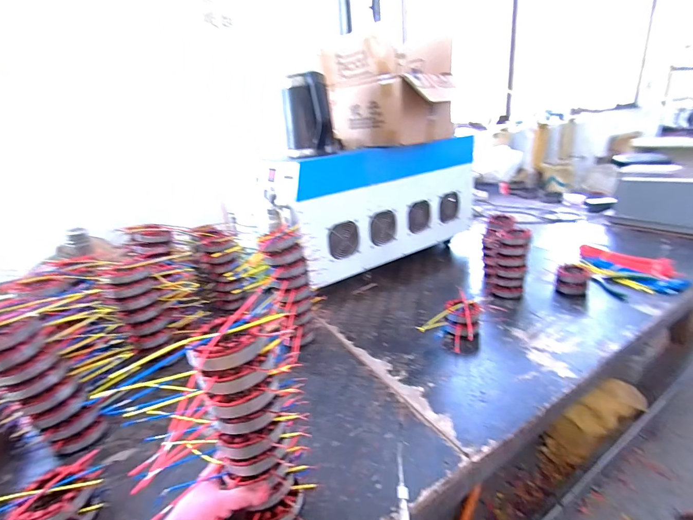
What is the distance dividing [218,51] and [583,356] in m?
1.884

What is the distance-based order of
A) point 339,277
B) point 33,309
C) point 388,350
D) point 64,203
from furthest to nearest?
point 64,203 > point 339,277 > point 388,350 > point 33,309

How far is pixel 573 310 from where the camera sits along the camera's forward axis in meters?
0.894

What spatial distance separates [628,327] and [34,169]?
2.411 metres

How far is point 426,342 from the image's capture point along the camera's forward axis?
819mm

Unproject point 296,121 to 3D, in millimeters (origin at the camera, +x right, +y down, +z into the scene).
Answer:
(-142, -394, 977)

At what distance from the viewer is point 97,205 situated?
1887 millimetres

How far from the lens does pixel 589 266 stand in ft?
3.510

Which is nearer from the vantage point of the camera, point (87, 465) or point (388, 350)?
point (87, 465)

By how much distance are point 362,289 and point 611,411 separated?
2.653 ft

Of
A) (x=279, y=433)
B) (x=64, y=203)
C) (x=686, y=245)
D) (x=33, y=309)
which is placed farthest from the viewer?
(x=64, y=203)

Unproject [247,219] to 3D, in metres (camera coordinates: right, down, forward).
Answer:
(-0.583, -0.240, 2.028)

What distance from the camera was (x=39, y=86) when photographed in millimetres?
1558

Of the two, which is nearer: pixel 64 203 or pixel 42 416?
pixel 42 416

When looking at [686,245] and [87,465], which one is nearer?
[87,465]

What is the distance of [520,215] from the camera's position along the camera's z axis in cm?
163.3

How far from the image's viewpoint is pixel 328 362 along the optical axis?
78.1 cm

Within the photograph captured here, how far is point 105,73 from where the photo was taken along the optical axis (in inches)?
66.22

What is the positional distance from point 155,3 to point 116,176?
0.874m

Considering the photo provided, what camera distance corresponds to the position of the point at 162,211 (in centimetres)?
200.0

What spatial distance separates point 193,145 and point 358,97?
49.49 inches

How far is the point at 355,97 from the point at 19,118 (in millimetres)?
1599

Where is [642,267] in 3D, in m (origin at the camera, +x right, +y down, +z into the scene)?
(0.866, 0.021, 1.007)
